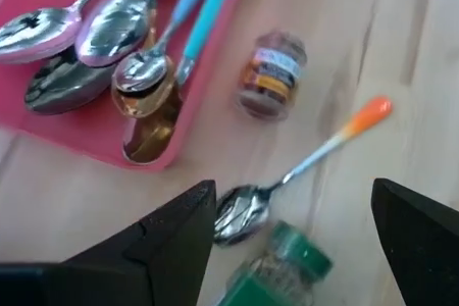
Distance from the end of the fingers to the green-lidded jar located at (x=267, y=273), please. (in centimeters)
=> 9.7
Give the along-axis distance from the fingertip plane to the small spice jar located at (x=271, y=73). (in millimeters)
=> 118
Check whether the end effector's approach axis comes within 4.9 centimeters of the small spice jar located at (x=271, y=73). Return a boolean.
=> True
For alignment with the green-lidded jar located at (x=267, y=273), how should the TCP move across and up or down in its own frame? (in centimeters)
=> 0.9 left and 8.1 down
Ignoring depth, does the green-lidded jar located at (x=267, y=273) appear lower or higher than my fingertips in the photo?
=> Lower
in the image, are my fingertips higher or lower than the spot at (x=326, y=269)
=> Higher
